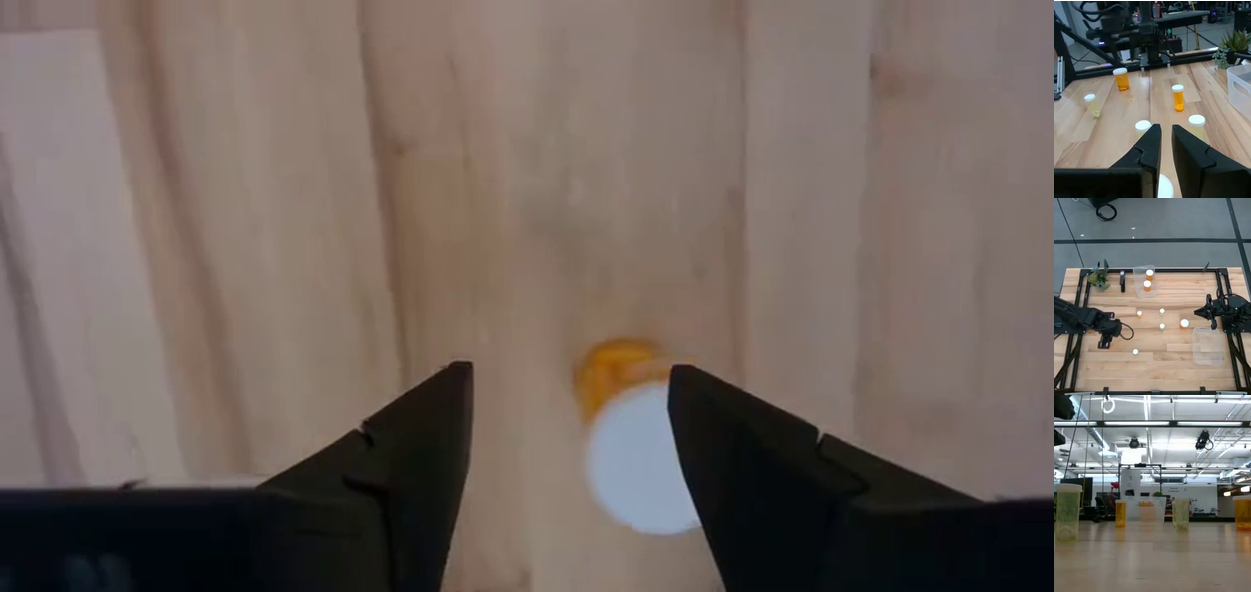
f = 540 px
gripper aim correction toward the white-capped medicine bottle at column 639, row 457 (cm)	2.4 to the right, 4.7 down
forward gap from fingertips along the gripper's pointing direction to the white-capped medicine bottle at column 639, row 457 (cm)	4.3
